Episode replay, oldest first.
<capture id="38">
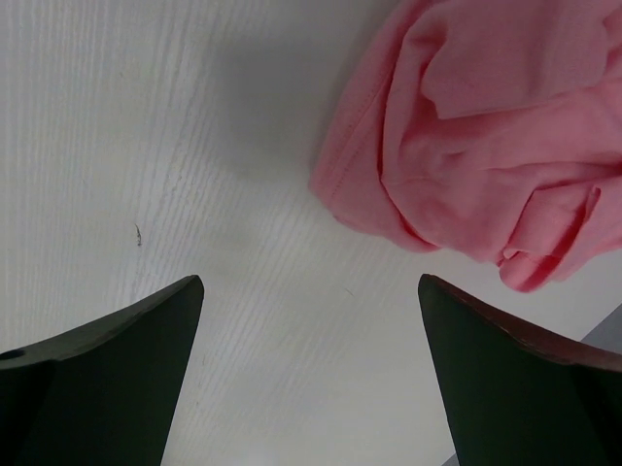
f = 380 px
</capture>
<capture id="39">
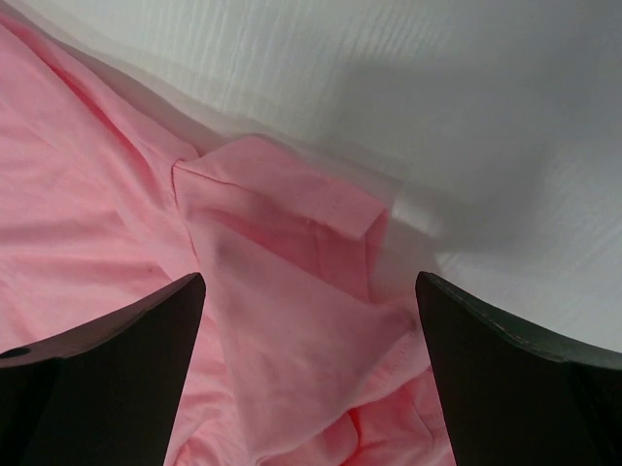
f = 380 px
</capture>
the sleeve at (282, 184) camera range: 0.15 meters
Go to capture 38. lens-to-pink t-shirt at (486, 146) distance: 0.15 meters
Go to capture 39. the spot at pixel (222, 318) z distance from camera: 0.16 meters
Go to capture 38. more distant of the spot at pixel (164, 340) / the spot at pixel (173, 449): The spot at pixel (173, 449)
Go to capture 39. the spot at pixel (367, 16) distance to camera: 0.13 meters
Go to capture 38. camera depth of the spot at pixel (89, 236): 0.20 meters
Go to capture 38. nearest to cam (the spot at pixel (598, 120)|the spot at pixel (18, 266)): The spot at pixel (598, 120)
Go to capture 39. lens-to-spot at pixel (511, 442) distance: 0.08 meters
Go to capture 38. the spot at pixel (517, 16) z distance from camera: 0.12 meters
